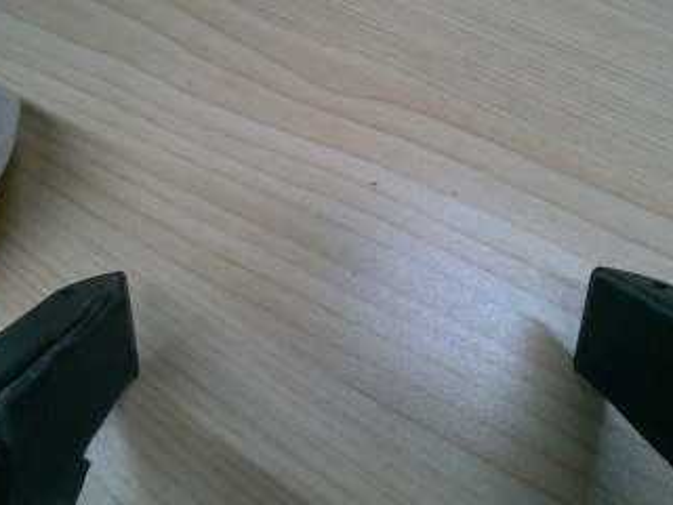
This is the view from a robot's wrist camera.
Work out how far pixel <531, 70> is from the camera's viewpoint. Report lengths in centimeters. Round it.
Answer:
Depth: 14 centimeters.
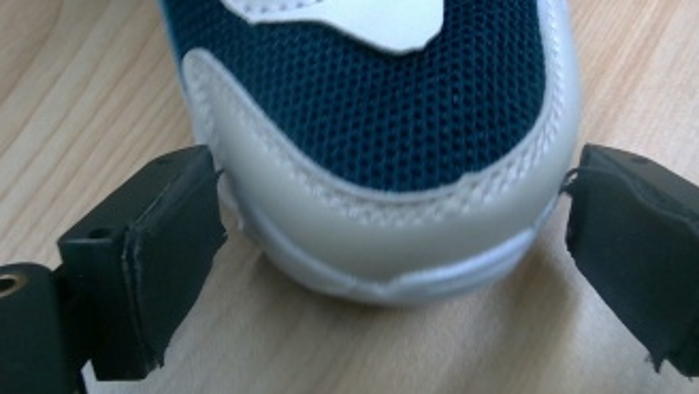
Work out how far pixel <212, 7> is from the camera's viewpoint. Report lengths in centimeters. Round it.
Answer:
Depth: 9 centimeters.
